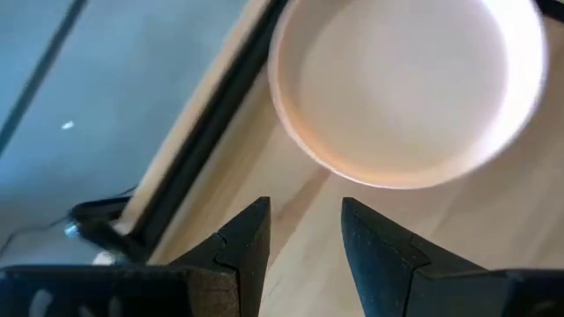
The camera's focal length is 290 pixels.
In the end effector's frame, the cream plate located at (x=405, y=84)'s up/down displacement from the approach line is 1.4 inches up.
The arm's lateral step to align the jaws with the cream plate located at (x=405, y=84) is 3.4 inches to the right.
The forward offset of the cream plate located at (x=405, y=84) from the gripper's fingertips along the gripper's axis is 5.3 inches.
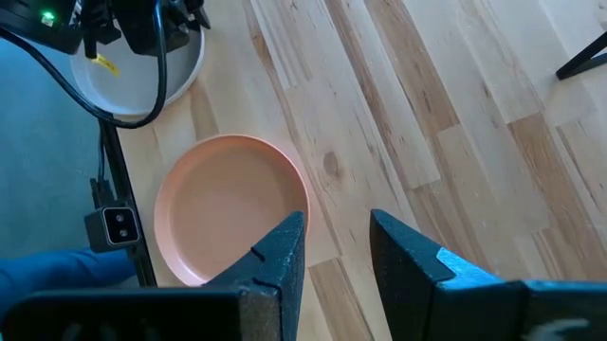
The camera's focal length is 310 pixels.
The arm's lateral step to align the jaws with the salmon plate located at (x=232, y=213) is 4.0 inches to the left.
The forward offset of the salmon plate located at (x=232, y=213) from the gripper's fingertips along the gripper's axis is 9.2 inches.
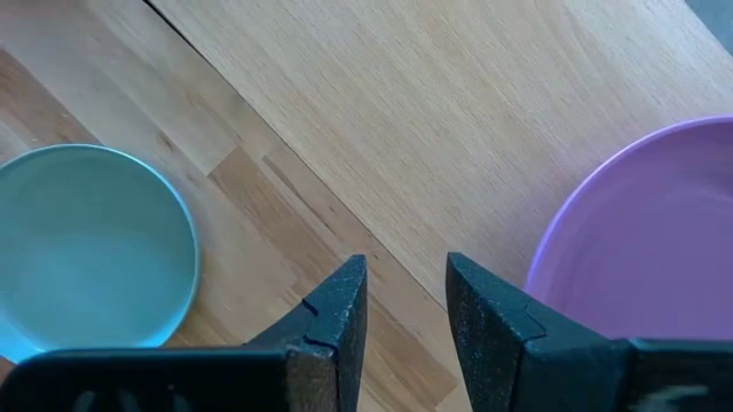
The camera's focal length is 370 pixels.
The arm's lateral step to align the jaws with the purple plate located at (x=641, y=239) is 4.9 inches to the right.
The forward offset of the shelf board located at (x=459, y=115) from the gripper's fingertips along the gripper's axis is 3.5 inches.
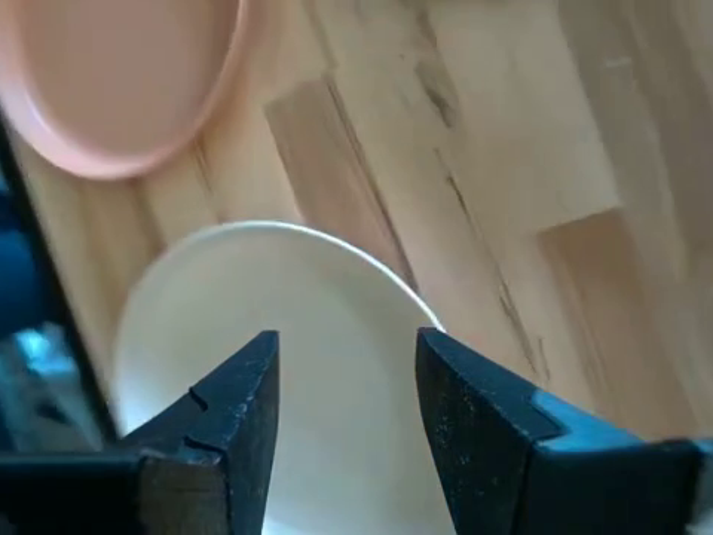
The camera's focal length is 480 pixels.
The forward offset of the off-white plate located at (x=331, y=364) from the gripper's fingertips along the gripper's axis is 4.9 inches.
